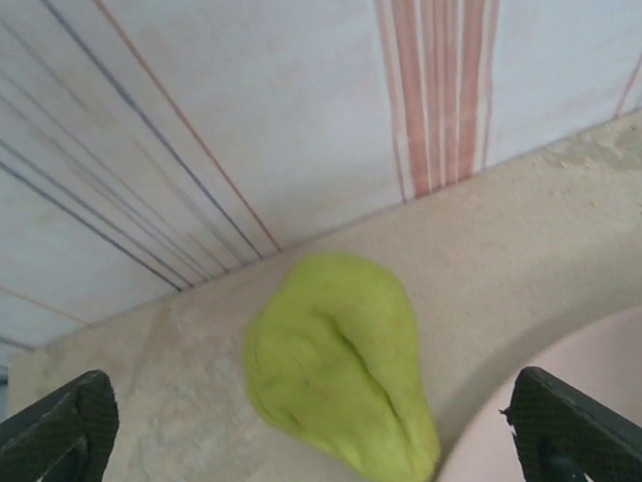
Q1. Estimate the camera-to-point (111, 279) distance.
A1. 209mm

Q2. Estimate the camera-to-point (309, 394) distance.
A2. 150mm

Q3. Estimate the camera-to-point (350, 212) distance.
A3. 221mm

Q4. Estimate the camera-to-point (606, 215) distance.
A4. 202mm

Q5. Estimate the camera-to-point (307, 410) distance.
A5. 151mm

